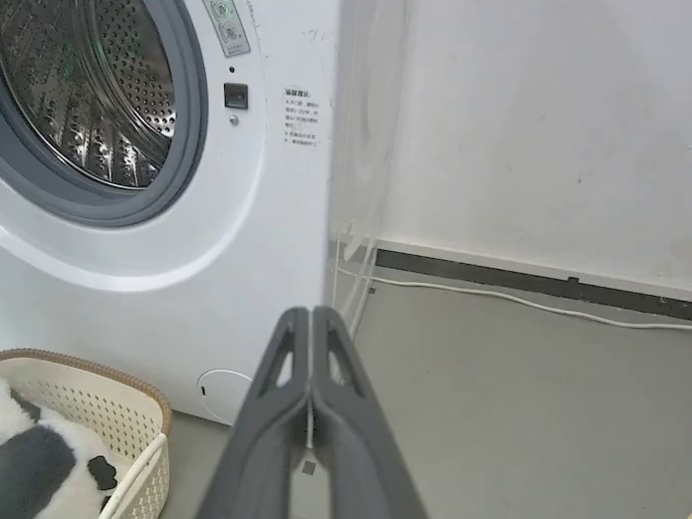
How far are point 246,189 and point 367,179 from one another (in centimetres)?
23.4

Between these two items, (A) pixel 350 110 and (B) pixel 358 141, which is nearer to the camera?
(A) pixel 350 110

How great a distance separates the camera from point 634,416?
79.4 centimetres

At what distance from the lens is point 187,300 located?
0.566 metres

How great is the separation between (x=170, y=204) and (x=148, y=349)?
0.216 meters

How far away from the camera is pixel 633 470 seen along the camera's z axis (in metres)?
0.705

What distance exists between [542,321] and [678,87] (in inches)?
17.77

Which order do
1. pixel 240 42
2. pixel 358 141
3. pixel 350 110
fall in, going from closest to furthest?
pixel 240 42 < pixel 350 110 < pixel 358 141

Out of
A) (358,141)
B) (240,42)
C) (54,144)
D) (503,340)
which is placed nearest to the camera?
(240,42)

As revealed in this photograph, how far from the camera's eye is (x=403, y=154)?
0.985 meters

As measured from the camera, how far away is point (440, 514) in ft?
2.052

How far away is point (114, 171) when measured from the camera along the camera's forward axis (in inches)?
23.52

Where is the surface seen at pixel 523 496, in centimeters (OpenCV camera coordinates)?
(23.9, 32.0, 65.7)

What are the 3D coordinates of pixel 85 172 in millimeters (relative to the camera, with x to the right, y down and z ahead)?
(-339, -114, 612)

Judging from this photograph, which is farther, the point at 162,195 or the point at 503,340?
the point at 503,340

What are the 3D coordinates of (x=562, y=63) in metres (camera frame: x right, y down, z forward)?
(0.354, -0.322, 0.856)

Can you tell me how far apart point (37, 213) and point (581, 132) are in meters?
0.871

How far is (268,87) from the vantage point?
0.422 metres

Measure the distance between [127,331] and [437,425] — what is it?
477mm

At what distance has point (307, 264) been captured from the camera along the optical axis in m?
0.502

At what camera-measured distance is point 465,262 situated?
3.462 feet

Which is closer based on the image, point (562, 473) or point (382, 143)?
point (562, 473)

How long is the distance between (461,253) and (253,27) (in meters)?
0.733
